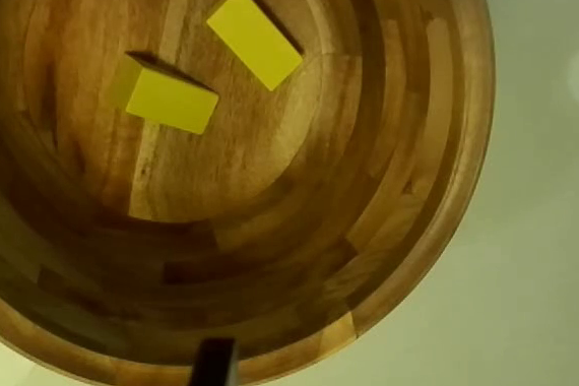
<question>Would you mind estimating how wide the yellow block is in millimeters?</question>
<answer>Roughly 30 mm.</answer>
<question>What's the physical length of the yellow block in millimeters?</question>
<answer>Roughly 64 mm.</answer>
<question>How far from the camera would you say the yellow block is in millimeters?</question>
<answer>Roughly 457 mm.</answer>
